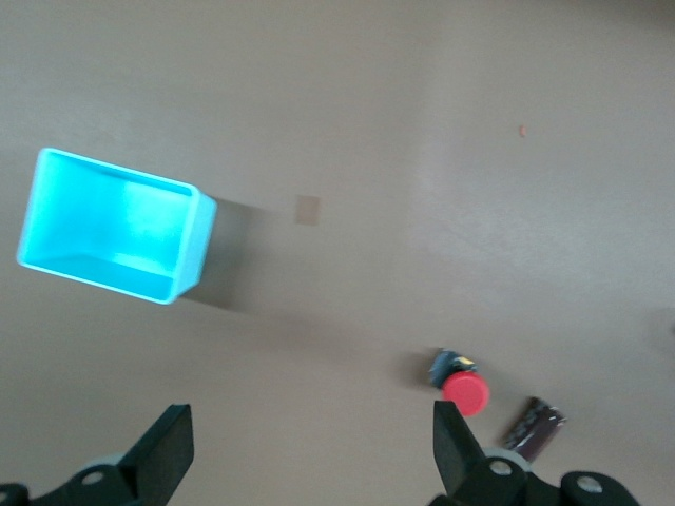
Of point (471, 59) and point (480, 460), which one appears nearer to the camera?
point (480, 460)

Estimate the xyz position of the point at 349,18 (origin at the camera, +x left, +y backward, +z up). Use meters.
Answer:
(-0.009, -0.406, 0.239)

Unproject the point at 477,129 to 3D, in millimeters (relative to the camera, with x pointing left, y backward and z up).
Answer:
(-137, -407, 129)

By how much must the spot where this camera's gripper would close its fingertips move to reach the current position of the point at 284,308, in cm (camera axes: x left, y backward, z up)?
(4.8, -26.2, 0.9)

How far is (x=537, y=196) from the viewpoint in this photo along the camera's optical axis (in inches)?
16.10

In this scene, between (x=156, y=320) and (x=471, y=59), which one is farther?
(x=156, y=320)

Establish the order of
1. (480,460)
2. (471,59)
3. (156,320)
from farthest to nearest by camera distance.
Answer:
1. (156,320)
2. (471,59)
3. (480,460)

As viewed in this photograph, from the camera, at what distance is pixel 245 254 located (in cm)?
42.5

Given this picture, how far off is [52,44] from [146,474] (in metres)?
0.48

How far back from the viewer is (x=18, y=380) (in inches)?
17.39

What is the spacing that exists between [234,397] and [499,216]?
334mm

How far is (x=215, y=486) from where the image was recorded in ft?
1.44

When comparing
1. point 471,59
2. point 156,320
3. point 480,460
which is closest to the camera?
point 480,460

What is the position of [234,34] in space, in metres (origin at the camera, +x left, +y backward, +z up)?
(0.108, -0.411, 0.227)

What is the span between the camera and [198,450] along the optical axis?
1.438 feet

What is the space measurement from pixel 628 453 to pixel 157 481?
48.2 cm

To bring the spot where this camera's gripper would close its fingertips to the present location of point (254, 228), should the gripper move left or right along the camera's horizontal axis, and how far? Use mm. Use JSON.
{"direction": "left", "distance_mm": 79}

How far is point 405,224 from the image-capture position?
0.42 m

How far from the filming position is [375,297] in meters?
0.42

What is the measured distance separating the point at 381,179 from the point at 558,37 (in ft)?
0.73

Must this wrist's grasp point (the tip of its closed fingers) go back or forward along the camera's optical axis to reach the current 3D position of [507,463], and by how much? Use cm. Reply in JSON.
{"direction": "back", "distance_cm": 6.0}

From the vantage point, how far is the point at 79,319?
436mm

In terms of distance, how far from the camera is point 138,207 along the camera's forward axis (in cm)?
42.5

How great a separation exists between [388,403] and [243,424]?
157mm

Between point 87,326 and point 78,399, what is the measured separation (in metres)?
0.08

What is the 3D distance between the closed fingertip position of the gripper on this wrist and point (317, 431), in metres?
0.29
